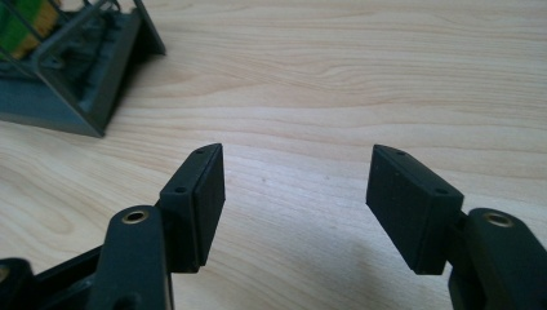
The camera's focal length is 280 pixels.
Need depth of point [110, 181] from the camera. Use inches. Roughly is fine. 7 in
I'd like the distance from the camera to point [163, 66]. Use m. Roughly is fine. 0.23 m
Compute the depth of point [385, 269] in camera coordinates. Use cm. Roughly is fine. 12 cm
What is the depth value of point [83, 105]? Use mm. 180 mm
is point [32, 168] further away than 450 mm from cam No
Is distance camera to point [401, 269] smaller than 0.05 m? No
